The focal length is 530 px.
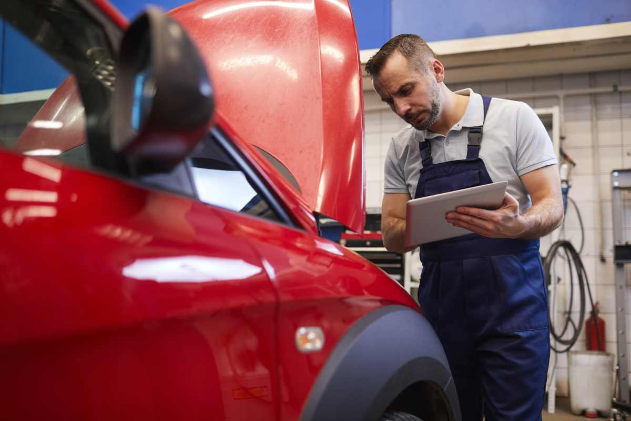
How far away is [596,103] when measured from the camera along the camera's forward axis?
494cm

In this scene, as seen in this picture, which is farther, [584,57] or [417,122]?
[584,57]

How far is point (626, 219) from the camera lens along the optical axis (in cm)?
481

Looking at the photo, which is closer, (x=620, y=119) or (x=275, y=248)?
(x=275, y=248)

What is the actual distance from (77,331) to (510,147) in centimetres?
142

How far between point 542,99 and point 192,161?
16.2 ft

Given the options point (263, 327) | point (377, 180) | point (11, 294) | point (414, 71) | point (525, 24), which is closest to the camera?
point (11, 294)

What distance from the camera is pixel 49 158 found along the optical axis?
0.65 m

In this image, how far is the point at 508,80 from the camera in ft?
16.8

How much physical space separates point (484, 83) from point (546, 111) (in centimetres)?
74

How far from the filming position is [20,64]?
740 mm

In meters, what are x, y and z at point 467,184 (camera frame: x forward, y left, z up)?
(1.64, -0.47, 0.08)

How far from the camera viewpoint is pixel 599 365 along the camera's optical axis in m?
4.10

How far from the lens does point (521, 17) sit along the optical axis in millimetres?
4301

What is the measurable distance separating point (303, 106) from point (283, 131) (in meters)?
0.08

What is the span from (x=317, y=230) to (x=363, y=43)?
3.81 m

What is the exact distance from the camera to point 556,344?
186 inches

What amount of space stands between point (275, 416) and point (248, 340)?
0.12m

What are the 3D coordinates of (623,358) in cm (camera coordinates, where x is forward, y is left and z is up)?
(405, -237, -114)

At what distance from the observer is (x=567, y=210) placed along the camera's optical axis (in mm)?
4898

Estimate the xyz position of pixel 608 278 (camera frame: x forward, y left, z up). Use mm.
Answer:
(4785, -2659, -614)

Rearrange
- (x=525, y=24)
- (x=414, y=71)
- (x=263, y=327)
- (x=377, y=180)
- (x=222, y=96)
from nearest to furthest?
(x=263, y=327), (x=222, y=96), (x=414, y=71), (x=525, y=24), (x=377, y=180)
